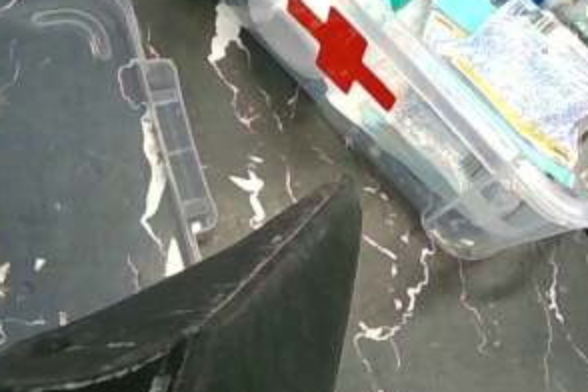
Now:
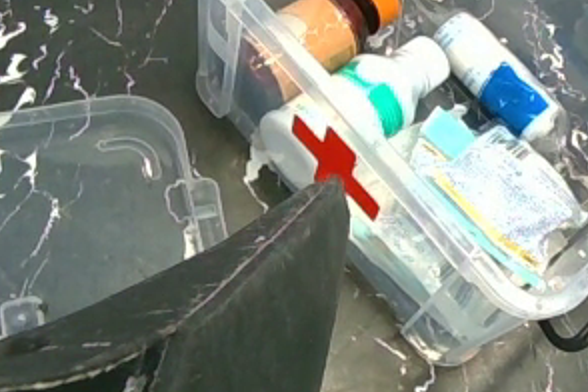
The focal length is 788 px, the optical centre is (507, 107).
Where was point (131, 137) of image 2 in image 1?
[72, 8]
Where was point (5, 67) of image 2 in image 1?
out of view
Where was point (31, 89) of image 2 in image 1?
out of view
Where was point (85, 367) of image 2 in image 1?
on the gripper
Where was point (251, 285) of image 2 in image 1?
on the gripper
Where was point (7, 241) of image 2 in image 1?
out of view
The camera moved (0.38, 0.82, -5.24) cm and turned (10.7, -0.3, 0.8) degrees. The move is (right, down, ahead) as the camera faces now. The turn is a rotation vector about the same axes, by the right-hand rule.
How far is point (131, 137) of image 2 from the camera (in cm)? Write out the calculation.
Same point in image 1: (72, 8)
Lens distortion: too large to triangulate
Depth ≈ 37.8 cm
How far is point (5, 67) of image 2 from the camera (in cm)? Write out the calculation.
Same point in image 1: out of view, so can't triangulate
Depth ≈ 37.5 cm
